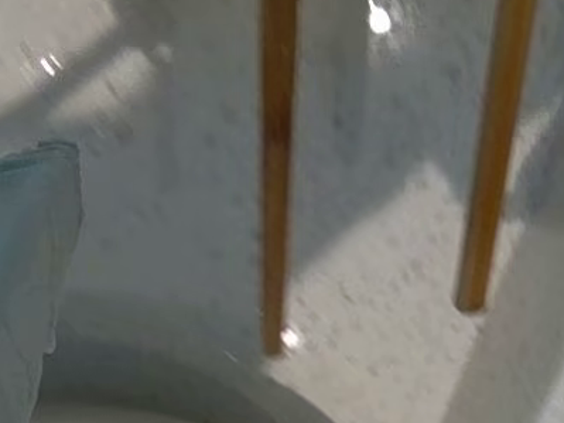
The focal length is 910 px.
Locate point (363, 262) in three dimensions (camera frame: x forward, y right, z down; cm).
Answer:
(25.4, 2.2, 1.4)

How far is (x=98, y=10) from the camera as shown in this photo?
0.210 meters

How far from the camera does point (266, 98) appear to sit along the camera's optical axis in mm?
176

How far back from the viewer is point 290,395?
0.270 meters

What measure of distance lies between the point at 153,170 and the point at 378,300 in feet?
0.250

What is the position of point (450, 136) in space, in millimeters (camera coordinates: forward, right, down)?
(242, 44, -20)

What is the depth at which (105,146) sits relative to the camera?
0.225 m

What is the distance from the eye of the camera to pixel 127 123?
22.3 centimetres

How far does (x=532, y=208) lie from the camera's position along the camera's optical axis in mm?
251

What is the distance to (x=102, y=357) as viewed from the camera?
25.1 centimetres

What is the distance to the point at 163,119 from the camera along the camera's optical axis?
0.225 metres

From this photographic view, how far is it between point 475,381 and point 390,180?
71 millimetres

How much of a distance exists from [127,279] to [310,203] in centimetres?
5.2

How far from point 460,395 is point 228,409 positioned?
7.1 centimetres

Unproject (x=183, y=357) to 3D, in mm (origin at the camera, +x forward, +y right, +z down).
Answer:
(256, -28, 41)

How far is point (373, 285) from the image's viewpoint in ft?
0.847

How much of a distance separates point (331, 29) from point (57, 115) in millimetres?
69
